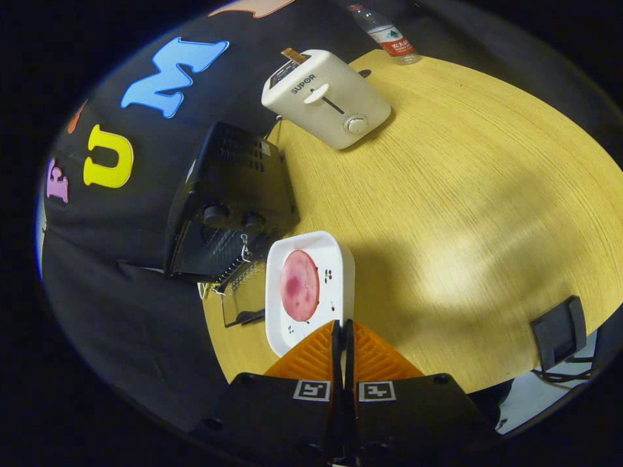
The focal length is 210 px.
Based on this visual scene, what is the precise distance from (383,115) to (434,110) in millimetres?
80

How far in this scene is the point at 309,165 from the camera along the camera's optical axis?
1.267 feet

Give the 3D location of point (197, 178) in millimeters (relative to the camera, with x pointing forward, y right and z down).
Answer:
(242, -158, -83)

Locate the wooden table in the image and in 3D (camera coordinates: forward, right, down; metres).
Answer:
[480, 194], at (0.155, 0.166, -0.047)

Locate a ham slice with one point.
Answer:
(299, 285)

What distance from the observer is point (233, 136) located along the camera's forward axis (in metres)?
0.36

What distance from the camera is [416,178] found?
21.9 centimetres

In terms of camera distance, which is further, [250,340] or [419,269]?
[250,340]

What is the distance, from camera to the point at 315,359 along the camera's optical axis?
94 millimetres

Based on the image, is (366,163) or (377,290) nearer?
(377,290)

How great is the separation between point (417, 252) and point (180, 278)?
0.51 metres

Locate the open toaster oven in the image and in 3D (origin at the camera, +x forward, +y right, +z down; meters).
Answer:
(223, 201), at (0.270, -0.124, -0.051)

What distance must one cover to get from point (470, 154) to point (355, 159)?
17.5 cm

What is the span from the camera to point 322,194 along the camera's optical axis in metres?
0.34

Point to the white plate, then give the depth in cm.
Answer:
[344,272], 15.0 cm

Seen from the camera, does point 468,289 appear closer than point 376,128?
Yes

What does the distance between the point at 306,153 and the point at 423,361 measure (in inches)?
17.48

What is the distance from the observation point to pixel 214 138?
31.7 cm

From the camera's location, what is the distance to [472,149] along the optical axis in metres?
0.17

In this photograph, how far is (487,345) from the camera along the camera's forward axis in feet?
0.35

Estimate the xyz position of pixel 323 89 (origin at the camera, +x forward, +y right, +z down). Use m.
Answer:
(0.200, 0.003, -0.207)
